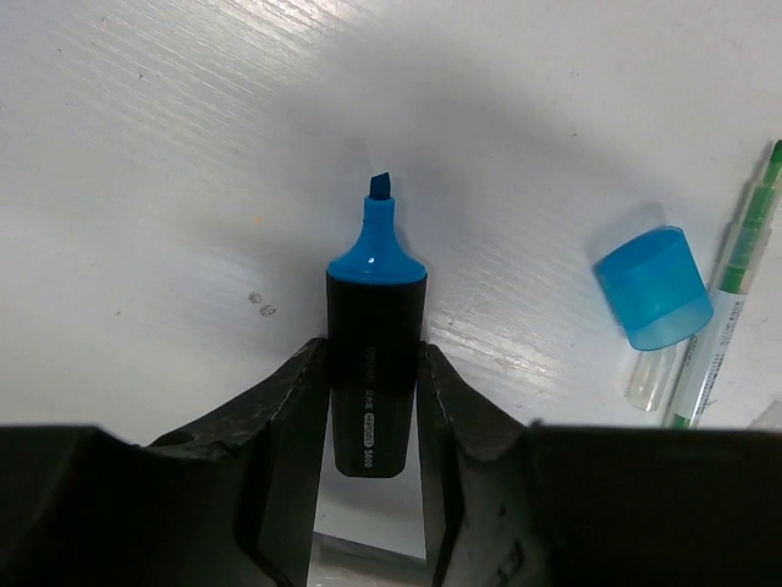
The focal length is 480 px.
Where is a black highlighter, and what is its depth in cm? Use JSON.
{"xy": [374, 312], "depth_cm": 13.0}
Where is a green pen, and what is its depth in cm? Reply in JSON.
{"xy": [737, 263], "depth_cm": 14.9}
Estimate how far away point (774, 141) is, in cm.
13.7
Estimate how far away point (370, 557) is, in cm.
19.3
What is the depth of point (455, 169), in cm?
13.1
